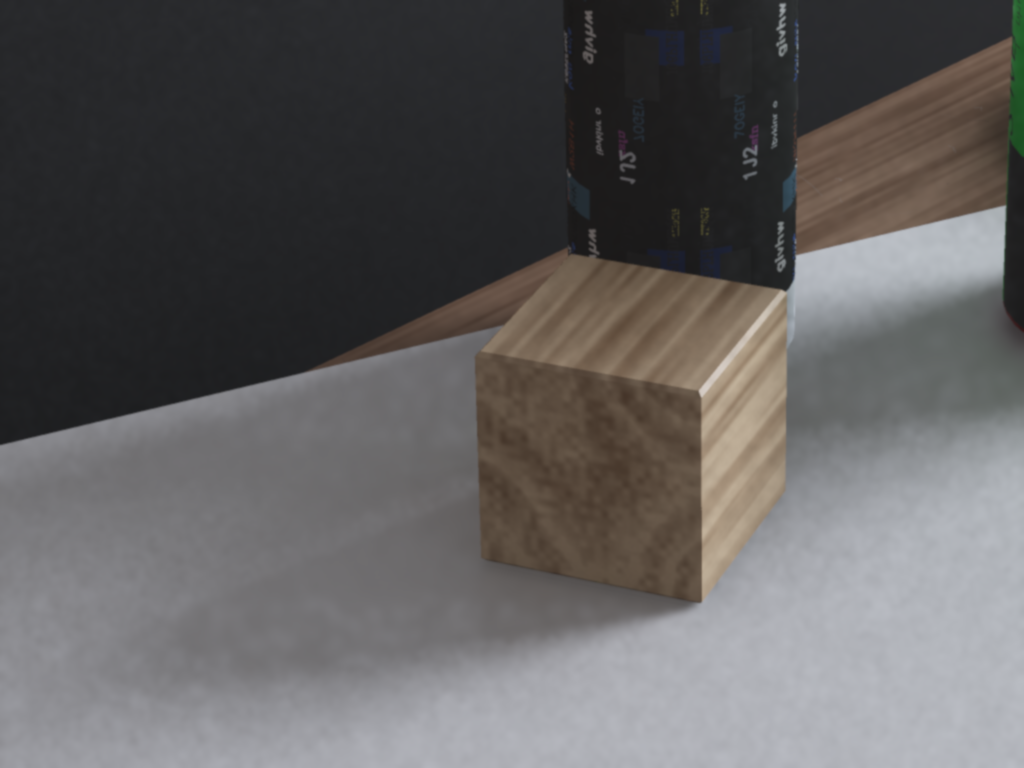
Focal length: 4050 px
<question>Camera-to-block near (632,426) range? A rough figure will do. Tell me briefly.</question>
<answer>About 81 cm.</answer>
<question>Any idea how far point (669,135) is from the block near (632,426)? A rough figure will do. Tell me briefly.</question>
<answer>9 cm</answer>
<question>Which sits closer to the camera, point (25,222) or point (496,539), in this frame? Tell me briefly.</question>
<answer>Point (496,539) is closer to the camera.</answer>
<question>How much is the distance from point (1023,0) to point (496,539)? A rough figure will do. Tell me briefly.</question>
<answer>It comes to 17 cm.</answer>
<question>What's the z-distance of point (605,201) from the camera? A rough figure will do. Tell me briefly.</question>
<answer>90 cm from the camera.</answer>
